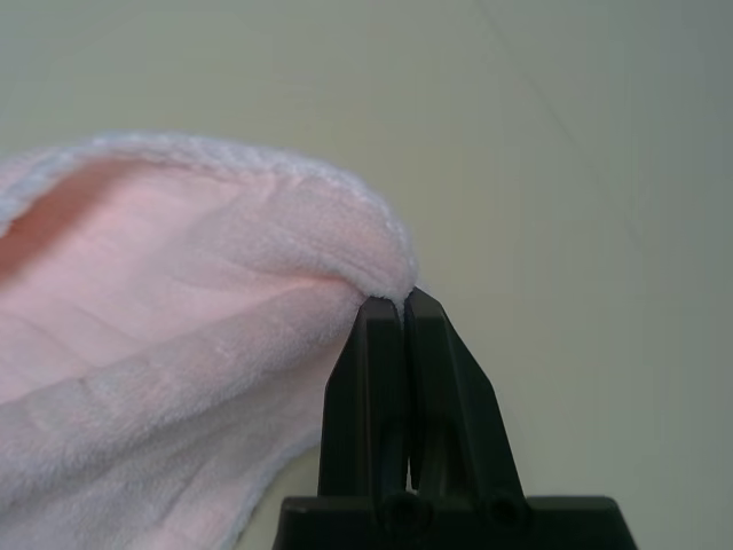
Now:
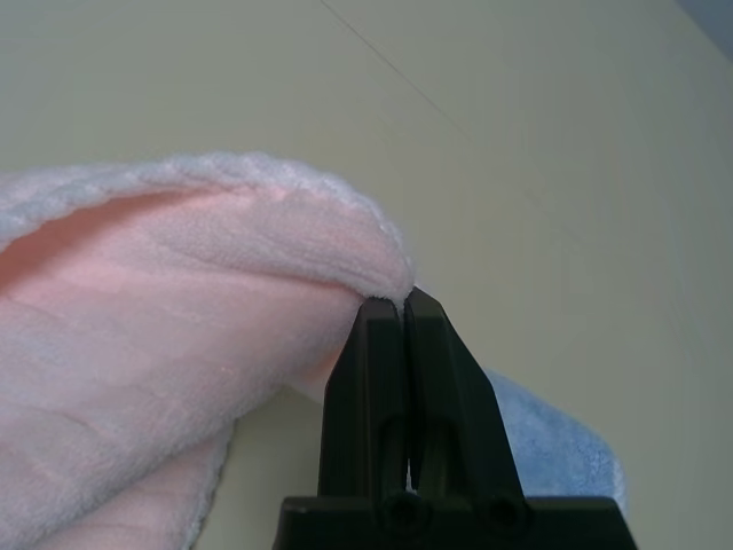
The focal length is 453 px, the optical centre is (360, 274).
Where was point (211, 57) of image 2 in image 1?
[438, 142]
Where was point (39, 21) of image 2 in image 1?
[306, 91]
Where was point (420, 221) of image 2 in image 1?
[597, 351]
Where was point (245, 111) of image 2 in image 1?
[456, 202]
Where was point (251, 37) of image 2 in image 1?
[478, 126]
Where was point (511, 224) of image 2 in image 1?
[693, 375]
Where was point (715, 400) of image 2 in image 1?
out of view
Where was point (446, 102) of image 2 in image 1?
[652, 223]
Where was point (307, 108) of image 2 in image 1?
[513, 207]
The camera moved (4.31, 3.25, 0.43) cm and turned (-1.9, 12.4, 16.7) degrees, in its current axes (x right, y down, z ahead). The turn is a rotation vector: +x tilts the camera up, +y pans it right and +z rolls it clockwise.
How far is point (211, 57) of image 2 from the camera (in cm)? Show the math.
Same point in image 1: (438, 142)
Lens distortion: small
Corrected for the turn = (438, 142) rotated by (1.9, -12.4, -16.7) degrees = (297, 124)
Disparity in x = 297 − 211 = 86 px
Pixels from centre = 297 − 360 = -63 px
Depth = (focal length × move right − pixels from centre × move ahead) / disparity = (453 × 4.31 − (-63) × 0.43) / 86 = (1952.43 − (-27.09)) / 86 = 1979.52 / 86 = 23.0 cm
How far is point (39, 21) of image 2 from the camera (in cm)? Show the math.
Same point in image 1: (306, 91)
Lens distortion: small
Corrected for the turn = (306, 91) rotated by (1.9, -12.4, -16.7) degrees = (144, 101)
Disparity in x = 144 − 39 = 105 px
Pixels from centre = 144 − 360 = -216 px
Depth = (focal length × move right − pixels from centre × move ahead) / disparity = (453 × 4.31 − (-216) × 0.43) / 105 = (1952.43 − (-92.88)) / 105 = 2045.31 / 105 = 19.5 cm
